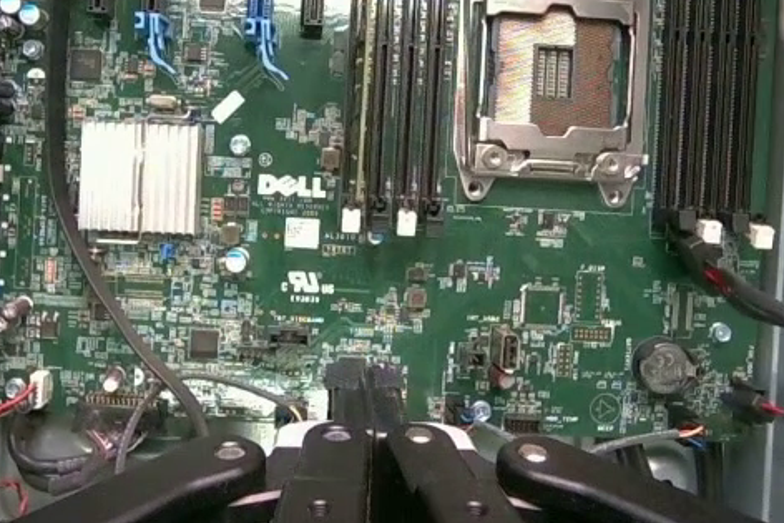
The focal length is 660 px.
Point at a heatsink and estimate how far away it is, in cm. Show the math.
Location: (142, 168)
Endpoints: (81, 176), (200, 179)
Apparent span = sqrt((200 - 81)**2 + (179 - 176)**2) = 119 px
True span ~ 4.5 cm
Depth = focal length * true span / apparent span = 660 * 4.5 / 119 = 25.0 cm
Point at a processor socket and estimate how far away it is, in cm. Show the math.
Location: (555, 35)
Endpoints: (457, 67), (645, 76)
Apparent span = sqrt((645 - 457)**2 + (76 - 67)**2) = 188 px
True span ~ 7.5 cm
Depth = focal length * true span / apparent span = 660 * 7.5 / 188 = 26.3 cm
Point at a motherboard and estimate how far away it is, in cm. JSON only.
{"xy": [396, 120], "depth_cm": 25.4}
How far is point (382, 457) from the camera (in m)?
0.113
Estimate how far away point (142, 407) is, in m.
0.242
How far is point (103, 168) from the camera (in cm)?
24.5
